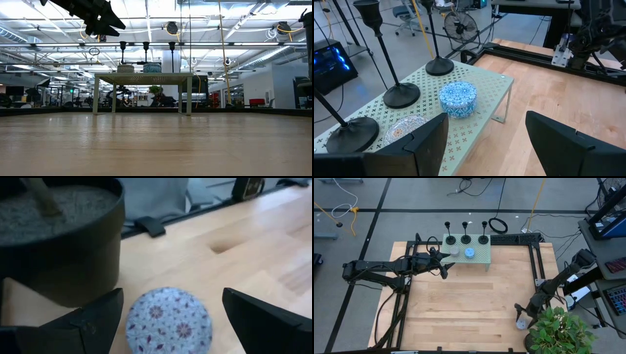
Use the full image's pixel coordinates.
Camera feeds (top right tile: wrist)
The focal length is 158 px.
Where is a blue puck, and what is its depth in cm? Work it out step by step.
Pixel: (457, 99)
Endpoints: (439, 99), (476, 99)
Size in pixels = 476 - 439 = 37 px
Physical size ≈ 5.8 cm
Distance from the camera = focal length · physical size / size in pixels = 158 · 5.8 / 37 = 24.8 cm
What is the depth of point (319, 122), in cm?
152.5
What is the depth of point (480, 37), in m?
2.883
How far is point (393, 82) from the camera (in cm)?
197.3
